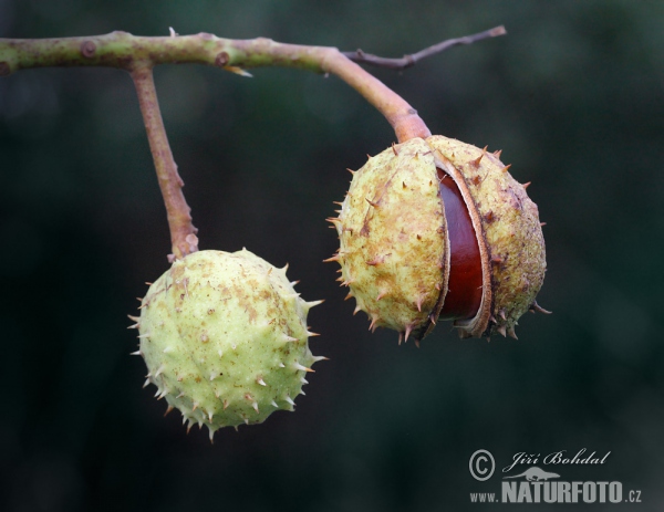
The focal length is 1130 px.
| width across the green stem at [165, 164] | 0.5 centimeters. |
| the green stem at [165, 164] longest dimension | 5.4 centimeters. |
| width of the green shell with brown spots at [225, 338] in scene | 4.7 centimeters. |
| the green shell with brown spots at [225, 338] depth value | 29.3 centimeters. |
